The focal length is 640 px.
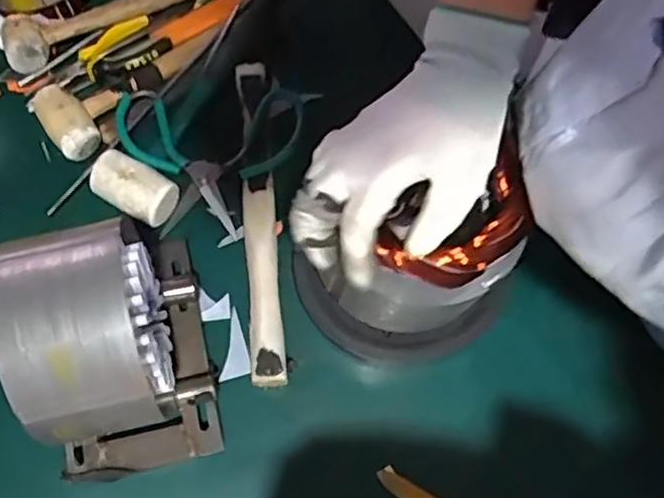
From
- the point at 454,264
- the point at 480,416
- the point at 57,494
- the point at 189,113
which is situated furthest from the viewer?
the point at 189,113

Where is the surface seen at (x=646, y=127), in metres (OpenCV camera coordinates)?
(0.152, -0.057, 0.338)

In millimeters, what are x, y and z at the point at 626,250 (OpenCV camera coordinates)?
(163, 3, 378)

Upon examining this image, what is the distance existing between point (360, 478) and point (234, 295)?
0.206 metres

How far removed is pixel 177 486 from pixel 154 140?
33.5 cm

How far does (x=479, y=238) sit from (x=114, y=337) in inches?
9.96

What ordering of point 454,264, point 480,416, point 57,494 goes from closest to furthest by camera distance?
point 454,264
point 57,494
point 480,416

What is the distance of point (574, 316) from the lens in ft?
1.974

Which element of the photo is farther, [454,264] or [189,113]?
[189,113]

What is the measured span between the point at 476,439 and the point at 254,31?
1.521 ft

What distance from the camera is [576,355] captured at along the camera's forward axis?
1.958ft

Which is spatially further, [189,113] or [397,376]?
[189,113]

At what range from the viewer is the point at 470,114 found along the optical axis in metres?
0.394

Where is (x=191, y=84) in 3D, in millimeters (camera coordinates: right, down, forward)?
(-145, -165, 662)

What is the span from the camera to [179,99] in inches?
25.99

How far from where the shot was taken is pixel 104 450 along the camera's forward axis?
0.509m

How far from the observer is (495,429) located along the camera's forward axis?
1.913 ft

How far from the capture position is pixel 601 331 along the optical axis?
0.600 meters

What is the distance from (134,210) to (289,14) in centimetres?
27.4

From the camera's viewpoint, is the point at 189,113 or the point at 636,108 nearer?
the point at 636,108

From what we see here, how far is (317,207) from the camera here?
403mm

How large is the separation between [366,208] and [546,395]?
30.9cm

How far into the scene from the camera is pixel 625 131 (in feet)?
1.151
